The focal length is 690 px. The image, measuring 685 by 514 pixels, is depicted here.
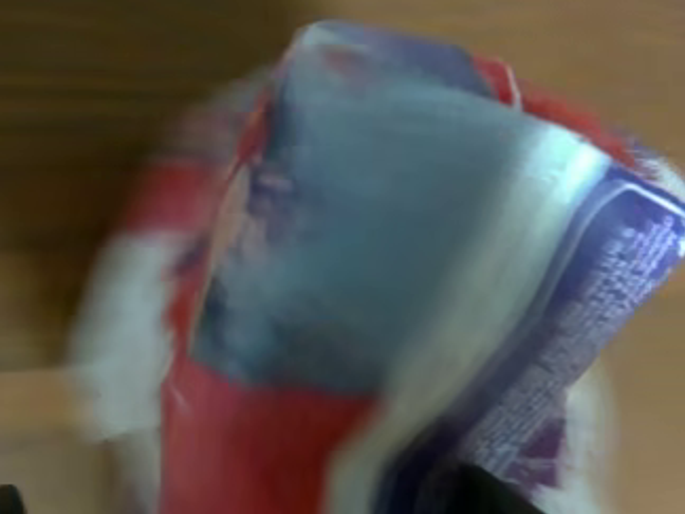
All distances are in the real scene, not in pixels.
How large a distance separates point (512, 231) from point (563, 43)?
24.5cm

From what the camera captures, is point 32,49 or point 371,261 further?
point 32,49

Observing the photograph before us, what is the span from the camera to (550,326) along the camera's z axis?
9.3 cm

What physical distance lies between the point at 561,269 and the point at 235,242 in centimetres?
4.2

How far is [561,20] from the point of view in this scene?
0.308 meters

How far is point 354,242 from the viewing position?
0.294ft

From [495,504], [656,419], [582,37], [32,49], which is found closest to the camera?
[495,504]

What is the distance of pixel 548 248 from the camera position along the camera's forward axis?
3.57 inches

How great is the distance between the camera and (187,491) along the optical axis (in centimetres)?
9.4

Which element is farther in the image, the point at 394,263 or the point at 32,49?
the point at 32,49

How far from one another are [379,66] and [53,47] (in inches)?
4.07

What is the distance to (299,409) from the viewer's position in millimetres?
89

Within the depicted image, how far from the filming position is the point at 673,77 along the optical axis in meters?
0.378

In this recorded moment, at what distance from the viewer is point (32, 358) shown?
0.516ft

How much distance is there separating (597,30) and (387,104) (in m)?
0.271

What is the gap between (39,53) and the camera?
6.17 inches

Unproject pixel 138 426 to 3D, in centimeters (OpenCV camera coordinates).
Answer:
(-5.5, 4.6, 17.8)

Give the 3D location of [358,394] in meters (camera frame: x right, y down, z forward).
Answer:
(0.002, 0.018, 0.089)

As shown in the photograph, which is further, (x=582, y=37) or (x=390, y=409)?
(x=582, y=37)

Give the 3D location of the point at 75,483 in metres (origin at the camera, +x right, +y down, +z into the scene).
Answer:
(-0.069, 0.059, 0.166)

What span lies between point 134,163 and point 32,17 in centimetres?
4.2

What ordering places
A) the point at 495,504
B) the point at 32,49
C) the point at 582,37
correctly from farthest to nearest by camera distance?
1. the point at 582,37
2. the point at 32,49
3. the point at 495,504
